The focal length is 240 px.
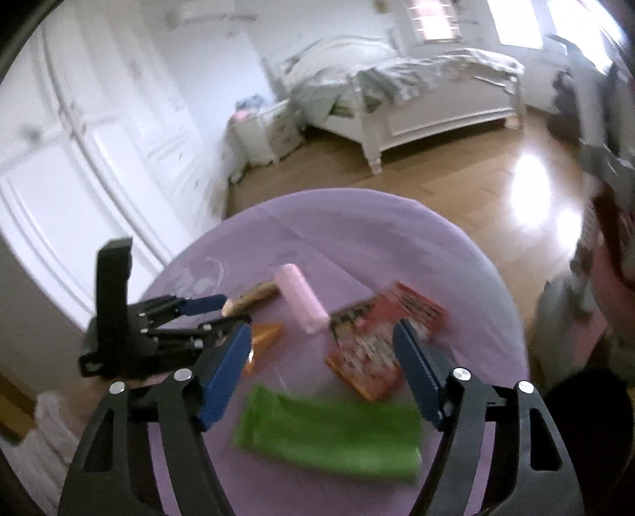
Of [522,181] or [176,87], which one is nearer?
[522,181]

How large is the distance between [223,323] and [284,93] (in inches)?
140.25

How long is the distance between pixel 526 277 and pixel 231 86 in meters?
3.304

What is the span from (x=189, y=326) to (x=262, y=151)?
2.642 metres

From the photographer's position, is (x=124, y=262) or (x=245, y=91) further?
(x=245, y=91)

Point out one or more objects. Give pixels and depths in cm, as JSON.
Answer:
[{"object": "green bag", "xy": [329, 432], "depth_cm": 15.9}]

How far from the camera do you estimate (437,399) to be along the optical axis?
0.065m

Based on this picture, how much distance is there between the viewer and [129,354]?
0.478 feet

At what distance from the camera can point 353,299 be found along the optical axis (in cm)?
24.4

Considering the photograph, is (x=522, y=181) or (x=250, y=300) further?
(x=522, y=181)

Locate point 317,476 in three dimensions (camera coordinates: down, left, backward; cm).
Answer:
(15.5, 0.0, -13.4)

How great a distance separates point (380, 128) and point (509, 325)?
160.8 centimetres

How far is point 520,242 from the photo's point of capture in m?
0.864

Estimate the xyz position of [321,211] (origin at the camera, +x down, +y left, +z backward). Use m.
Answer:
(-0.084, -0.005, -0.371)

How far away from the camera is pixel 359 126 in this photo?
1421 millimetres

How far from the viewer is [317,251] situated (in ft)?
1.024

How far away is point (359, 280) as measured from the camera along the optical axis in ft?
0.846

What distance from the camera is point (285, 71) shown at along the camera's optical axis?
258.9 centimetres
